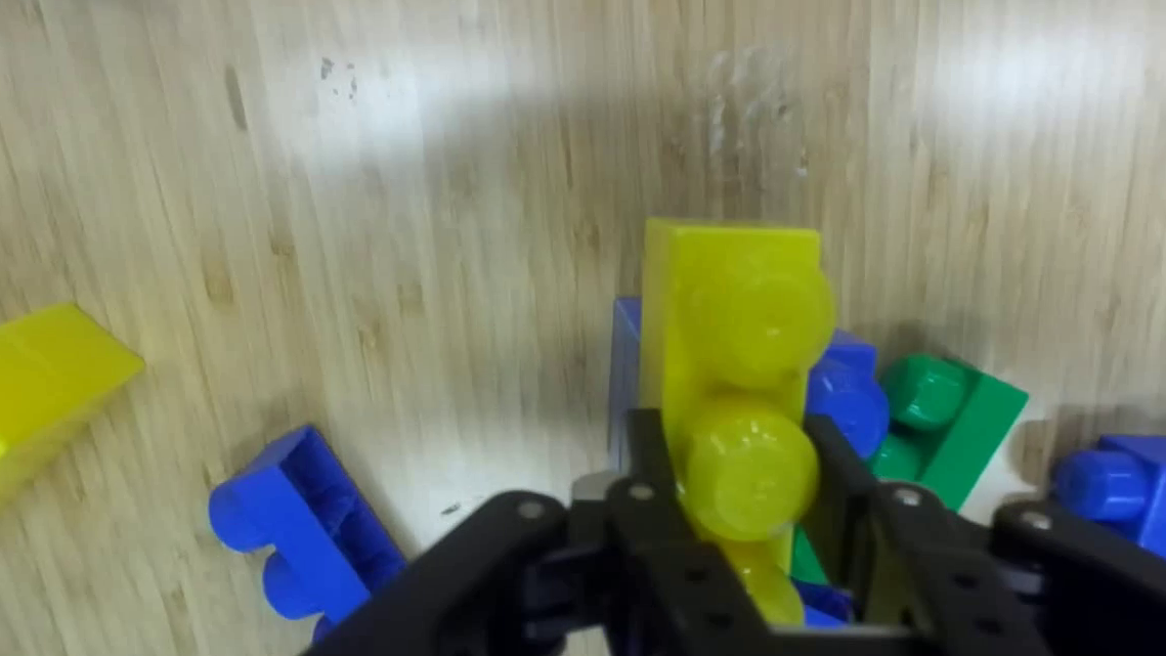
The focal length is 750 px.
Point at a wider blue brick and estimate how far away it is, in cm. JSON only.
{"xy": [291, 507], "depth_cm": 23.9}
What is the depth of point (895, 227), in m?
0.269
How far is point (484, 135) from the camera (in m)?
0.246
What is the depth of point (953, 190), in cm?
26.8
